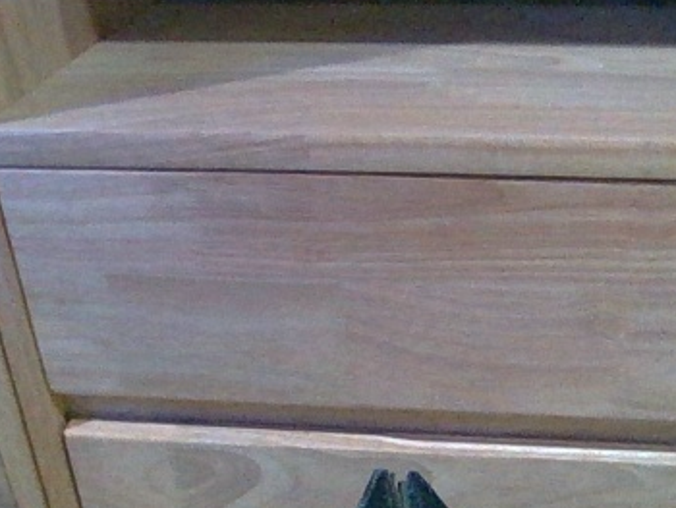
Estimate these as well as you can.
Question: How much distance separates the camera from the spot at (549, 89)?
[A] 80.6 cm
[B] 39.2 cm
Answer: B

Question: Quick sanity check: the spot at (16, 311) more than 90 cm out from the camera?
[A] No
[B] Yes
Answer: A

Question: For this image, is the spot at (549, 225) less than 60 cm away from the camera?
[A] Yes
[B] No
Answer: A

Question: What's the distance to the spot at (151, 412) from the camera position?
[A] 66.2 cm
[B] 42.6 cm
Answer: B

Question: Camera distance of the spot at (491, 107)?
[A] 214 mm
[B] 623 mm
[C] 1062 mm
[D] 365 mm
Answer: D

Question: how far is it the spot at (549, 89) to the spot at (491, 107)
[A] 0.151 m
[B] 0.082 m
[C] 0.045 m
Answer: C

